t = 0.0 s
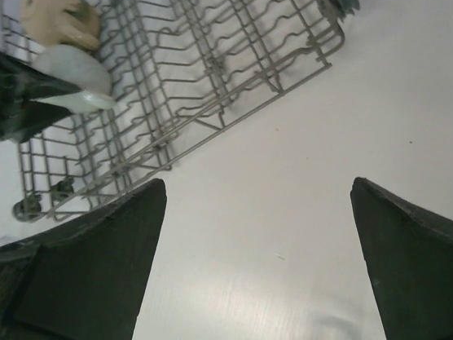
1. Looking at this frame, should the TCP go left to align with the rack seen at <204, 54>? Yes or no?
Yes.
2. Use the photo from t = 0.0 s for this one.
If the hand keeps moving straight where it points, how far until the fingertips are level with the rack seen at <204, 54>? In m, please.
~0.297 m.
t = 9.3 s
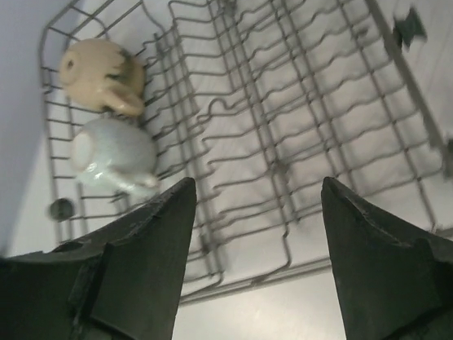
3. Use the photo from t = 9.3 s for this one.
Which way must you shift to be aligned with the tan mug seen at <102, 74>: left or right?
Left.
